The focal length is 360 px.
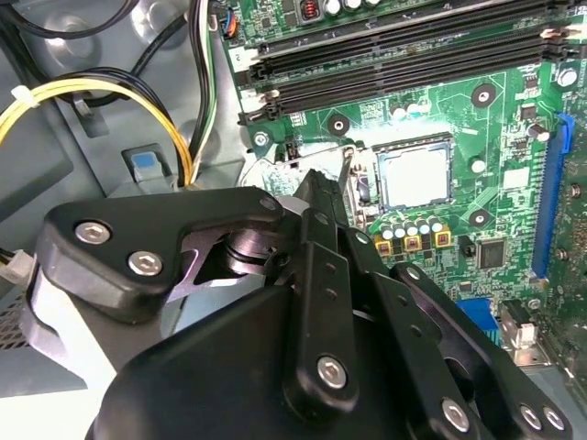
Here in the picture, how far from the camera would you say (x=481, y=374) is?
0.302 ft

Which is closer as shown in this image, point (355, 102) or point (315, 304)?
point (315, 304)

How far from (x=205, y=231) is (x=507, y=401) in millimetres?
81

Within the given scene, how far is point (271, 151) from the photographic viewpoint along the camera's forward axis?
20.8 centimetres

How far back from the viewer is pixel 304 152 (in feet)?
0.680

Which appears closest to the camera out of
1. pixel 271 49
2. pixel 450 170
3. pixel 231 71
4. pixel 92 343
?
pixel 92 343

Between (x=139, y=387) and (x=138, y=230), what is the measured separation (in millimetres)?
36

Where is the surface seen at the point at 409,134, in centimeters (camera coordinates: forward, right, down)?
(19.8, 6.4, -4.6)

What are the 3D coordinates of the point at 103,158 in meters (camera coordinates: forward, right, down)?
(0.227, -0.119, -0.038)

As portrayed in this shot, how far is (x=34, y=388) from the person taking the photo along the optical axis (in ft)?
0.331

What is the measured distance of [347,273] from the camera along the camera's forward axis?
96mm

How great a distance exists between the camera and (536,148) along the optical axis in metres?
0.198

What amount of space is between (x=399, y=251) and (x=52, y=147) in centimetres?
21.9

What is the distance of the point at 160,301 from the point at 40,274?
0.025 meters

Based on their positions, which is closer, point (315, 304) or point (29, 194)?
point (315, 304)

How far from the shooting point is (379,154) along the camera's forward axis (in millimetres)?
200

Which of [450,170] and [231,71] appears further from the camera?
[450,170]

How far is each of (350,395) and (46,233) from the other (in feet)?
0.208

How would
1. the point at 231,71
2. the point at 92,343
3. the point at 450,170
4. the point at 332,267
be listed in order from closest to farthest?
the point at 92,343
the point at 332,267
the point at 231,71
the point at 450,170

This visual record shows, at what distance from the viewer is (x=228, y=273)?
4.39 inches

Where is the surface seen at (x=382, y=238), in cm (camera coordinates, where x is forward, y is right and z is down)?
(23.0, 5.7, 1.3)

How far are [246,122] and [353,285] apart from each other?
0.110 meters

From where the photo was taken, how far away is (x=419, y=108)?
0.625 ft
